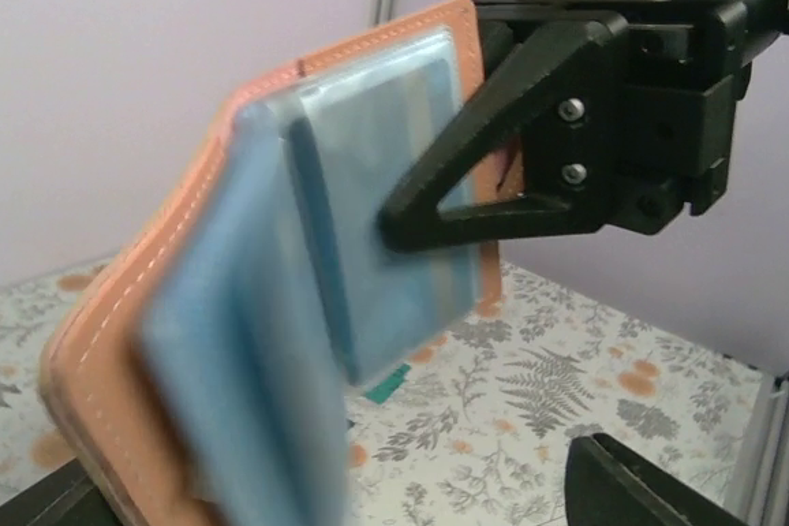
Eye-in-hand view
Prompt: Looking at the image, how far left or right of the fingertips is the card holder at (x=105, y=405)? (in cm)
Response: 3.1 centimetres to the left

Prompt: Guess how far the card holder is from the lens. (in cm)
Response: 7.0 centimetres

